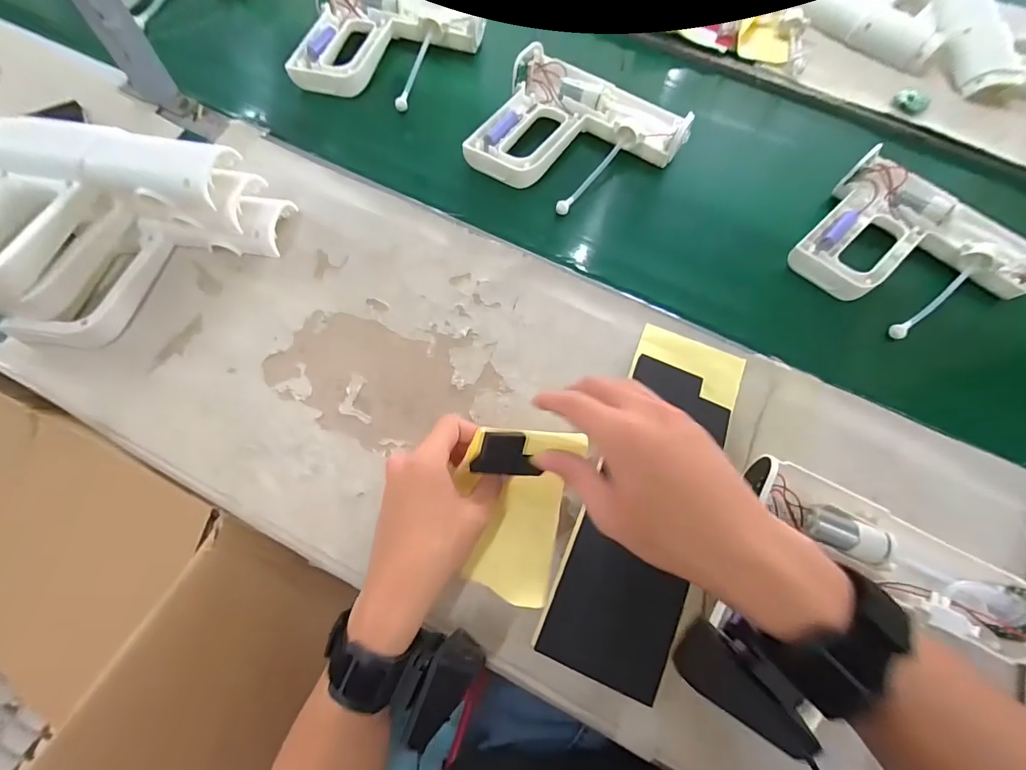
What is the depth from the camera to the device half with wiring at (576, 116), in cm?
51.0
